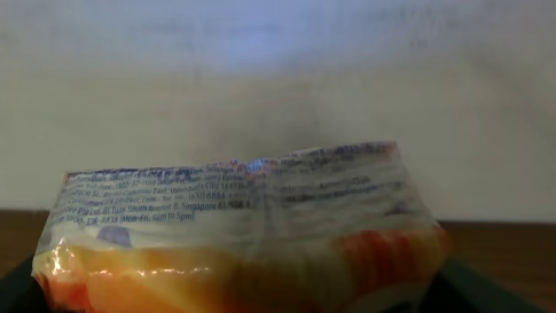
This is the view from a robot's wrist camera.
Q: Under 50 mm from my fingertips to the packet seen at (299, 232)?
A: Yes.
